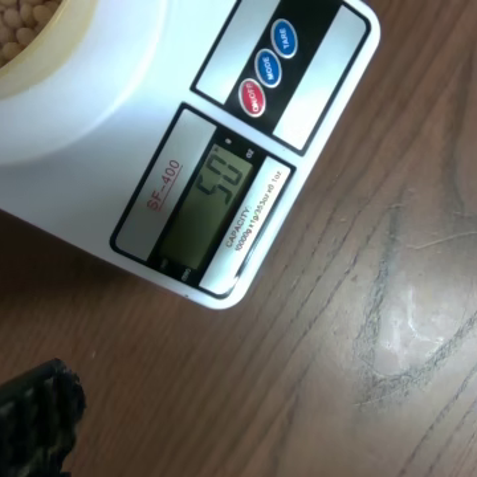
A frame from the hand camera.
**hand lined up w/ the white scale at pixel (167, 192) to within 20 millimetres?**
no

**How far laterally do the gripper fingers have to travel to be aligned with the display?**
left by 27 millimetres

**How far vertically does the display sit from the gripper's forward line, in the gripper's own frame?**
up by 14 millimetres

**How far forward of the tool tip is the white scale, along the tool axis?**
99 millimetres

